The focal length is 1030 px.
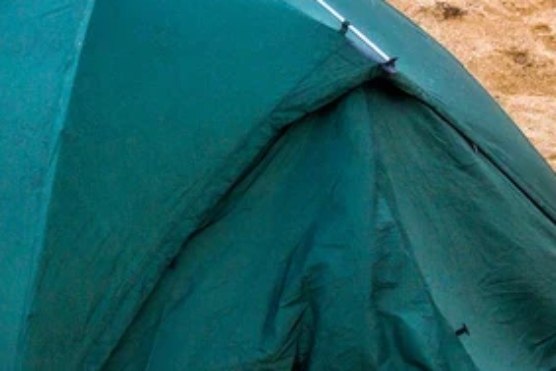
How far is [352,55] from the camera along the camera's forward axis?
3.52 metres

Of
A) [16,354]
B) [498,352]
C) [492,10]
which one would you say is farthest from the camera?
[492,10]

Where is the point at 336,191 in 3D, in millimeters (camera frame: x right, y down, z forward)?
(192, 20, 3429)

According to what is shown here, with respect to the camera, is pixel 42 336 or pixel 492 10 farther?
pixel 492 10

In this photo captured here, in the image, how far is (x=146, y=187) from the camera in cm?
329

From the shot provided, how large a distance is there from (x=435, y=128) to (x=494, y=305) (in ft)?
2.17

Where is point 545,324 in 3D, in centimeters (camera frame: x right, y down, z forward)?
(100, 53, 398)

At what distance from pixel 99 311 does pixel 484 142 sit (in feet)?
5.43

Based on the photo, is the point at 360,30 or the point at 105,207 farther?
the point at 360,30

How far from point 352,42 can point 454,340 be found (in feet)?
3.47

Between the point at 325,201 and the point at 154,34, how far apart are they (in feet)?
2.67

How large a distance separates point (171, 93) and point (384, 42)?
997 mm

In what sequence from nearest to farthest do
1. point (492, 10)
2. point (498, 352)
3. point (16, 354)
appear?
point (16, 354) → point (498, 352) → point (492, 10)

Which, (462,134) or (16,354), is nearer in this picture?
(16,354)

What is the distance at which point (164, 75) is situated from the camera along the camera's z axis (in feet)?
11.2

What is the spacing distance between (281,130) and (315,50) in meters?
0.31

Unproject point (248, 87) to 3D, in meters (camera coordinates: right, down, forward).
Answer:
(-0.10, -0.33, 3.43)

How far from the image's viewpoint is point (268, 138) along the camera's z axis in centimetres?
338

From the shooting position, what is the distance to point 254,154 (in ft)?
11.0

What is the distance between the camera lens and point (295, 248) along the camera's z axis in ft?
11.1

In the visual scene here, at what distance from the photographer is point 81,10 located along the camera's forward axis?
351cm

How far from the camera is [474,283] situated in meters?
3.69

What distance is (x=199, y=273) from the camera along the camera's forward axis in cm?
330
